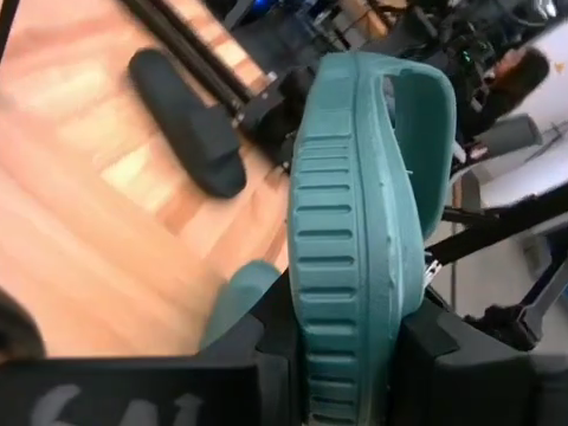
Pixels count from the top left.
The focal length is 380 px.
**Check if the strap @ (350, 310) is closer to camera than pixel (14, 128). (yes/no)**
yes

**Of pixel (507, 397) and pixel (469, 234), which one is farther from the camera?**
pixel (469, 234)

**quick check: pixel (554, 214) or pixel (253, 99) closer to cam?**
pixel (554, 214)

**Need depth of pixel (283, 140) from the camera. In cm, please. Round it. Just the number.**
66

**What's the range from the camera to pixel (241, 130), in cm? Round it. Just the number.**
67

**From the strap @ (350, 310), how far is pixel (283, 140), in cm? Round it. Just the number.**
61

